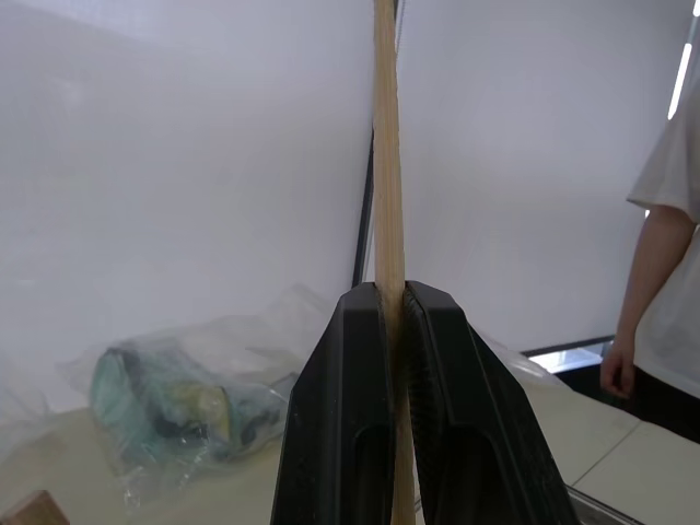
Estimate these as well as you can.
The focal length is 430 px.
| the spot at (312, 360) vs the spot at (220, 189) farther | the spot at (220, 189) |
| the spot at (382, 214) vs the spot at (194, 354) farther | the spot at (194, 354) |
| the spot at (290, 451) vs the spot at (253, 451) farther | the spot at (253, 451) |
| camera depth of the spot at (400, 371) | 0.087 m |
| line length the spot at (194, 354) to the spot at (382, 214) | 0.474 m |
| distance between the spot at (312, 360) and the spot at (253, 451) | 0.417 m |
